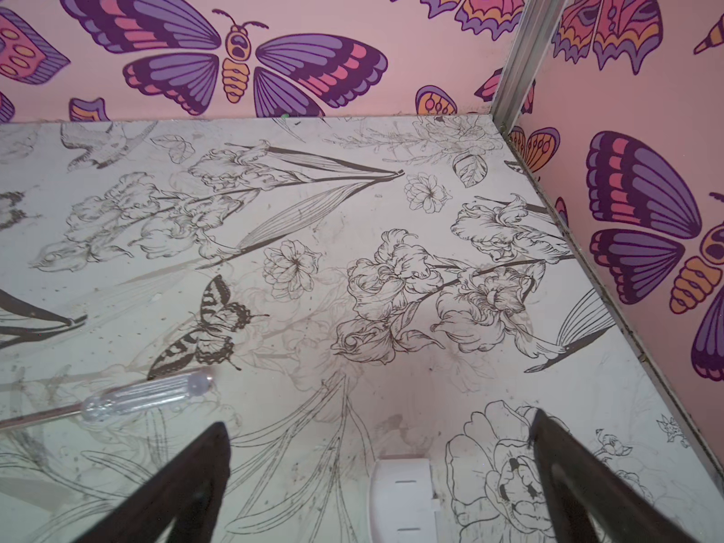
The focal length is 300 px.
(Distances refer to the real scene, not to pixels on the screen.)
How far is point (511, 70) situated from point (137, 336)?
553 millimetres

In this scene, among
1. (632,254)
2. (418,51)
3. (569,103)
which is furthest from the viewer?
(418,51)

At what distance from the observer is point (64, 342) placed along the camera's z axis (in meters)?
0.26

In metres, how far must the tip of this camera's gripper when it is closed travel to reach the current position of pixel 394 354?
0.16

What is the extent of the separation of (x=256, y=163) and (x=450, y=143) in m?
0.26

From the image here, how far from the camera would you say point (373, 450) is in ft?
0.71

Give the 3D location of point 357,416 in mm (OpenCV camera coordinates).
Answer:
(-2, 99, 227)

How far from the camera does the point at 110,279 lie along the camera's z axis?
287 millimetres

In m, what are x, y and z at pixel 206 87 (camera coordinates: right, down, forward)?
(-0.212, -0.237, 0.430)

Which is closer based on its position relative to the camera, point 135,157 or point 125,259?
point 125,259

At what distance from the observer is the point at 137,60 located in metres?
0.40

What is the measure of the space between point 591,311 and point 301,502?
0.29 m

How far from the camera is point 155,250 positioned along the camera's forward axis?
1.003 ft

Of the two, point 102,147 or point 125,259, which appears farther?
point 102,147

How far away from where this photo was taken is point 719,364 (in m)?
0.24

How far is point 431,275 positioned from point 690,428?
0.27m

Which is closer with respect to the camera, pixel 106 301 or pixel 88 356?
pixel 88 356

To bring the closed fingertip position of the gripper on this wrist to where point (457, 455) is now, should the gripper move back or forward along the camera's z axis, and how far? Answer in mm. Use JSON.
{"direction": "forward", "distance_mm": 119}

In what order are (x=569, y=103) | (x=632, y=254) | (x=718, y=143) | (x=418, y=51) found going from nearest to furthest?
(x=718, y=143) → (x=632, y=254) → (x=569, y=103) → (x=418, y=51)

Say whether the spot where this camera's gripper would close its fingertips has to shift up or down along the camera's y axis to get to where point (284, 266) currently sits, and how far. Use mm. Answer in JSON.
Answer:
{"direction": "up", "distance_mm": 53}

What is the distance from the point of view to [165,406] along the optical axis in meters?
0.23

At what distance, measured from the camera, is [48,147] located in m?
0.38

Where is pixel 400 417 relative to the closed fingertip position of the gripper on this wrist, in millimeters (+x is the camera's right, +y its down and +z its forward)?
(24, 52, 132)

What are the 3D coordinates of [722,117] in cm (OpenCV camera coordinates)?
(28.9, -11.5, 22.4)

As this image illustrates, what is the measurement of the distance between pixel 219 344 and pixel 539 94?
508mm

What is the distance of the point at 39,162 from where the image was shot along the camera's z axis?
369 mm

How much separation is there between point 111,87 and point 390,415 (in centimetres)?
51.5
